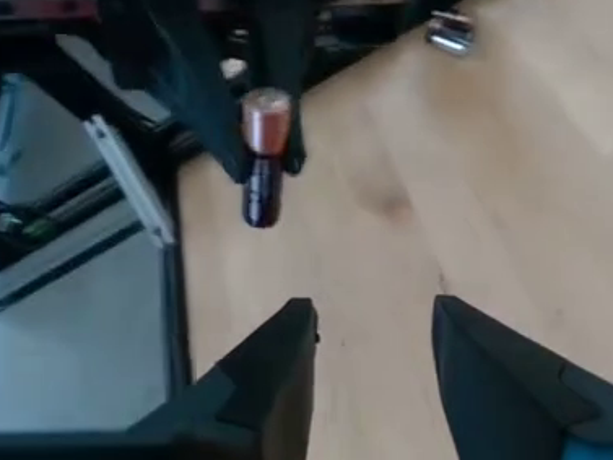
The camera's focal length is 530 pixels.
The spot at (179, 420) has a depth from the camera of 6 centimetres.
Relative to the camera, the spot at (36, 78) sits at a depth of 52 centimetres.
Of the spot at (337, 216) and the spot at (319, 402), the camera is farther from the spot at (337, 216).
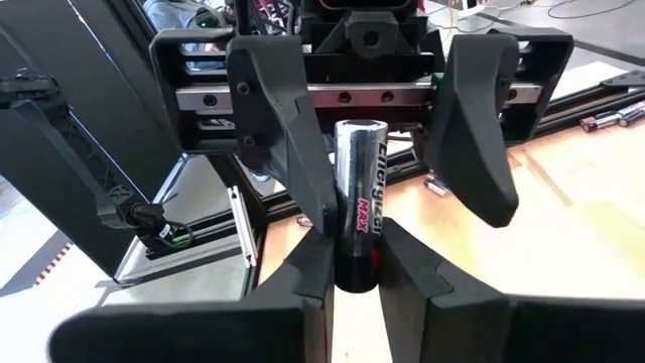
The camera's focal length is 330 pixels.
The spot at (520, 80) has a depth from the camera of 16 centimetres.
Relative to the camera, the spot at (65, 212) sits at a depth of 202 centimetres.
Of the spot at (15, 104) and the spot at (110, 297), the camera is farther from the spot at (110, 297).
